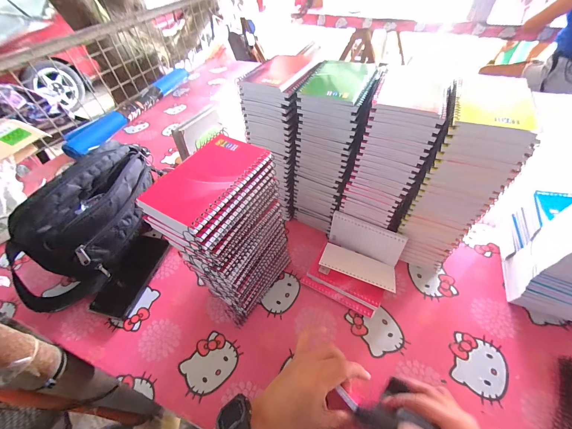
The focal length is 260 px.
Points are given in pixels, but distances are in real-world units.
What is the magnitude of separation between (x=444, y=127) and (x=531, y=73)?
5.303 feet

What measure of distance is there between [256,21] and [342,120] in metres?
1.566

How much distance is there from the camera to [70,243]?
1.366 feet

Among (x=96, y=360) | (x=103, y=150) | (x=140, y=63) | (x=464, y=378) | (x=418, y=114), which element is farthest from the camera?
(x=140, y=63)

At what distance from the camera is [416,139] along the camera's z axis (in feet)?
1.130

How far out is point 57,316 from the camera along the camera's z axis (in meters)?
0.454

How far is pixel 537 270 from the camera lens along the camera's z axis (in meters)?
0.378

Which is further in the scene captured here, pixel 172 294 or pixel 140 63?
pixel 140 63

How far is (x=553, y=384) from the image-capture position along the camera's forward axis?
357 mm

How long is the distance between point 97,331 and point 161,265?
14.0 centimetres

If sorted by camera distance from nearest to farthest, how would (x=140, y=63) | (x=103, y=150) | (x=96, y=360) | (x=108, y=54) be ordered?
(x=96, y=360)
(x=103, y=150)
(x=108, y=54)
(x=140, y=63)

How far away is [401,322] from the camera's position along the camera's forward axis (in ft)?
1.402

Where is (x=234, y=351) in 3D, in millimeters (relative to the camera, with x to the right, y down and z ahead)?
(-82, 215, 411)

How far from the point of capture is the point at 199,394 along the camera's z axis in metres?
0.377

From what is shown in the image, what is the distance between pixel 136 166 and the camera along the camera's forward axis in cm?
52.8

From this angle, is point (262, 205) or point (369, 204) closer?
point (262, 205)

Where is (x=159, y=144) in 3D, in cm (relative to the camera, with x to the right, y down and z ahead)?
(-38.3, -21.4, 79.3)

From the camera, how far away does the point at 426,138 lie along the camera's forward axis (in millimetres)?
337

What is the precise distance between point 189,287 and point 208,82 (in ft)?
3.011

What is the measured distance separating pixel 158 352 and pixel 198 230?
293 mm

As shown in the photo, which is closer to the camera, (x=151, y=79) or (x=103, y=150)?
(x=103, y=150)

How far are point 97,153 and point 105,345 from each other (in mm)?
331

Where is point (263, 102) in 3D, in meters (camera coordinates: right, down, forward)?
(-0.036, -0.174, 0.407)
